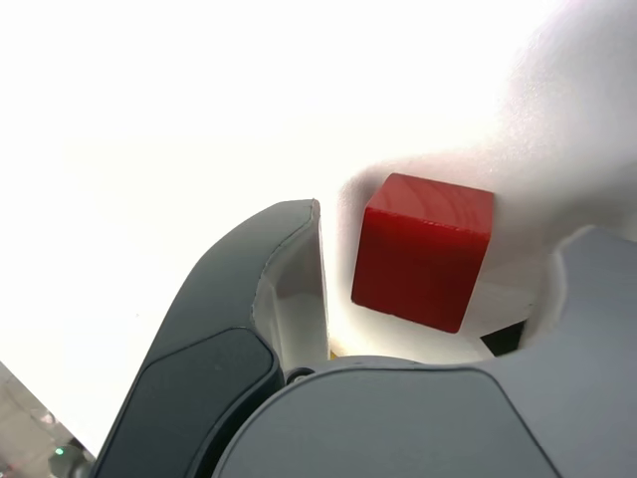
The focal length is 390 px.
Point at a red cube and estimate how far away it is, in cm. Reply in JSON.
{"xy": [425, 234], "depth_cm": 12.5}
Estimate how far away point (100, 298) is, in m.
0.29
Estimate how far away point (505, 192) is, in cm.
14.7
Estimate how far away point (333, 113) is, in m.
0.16
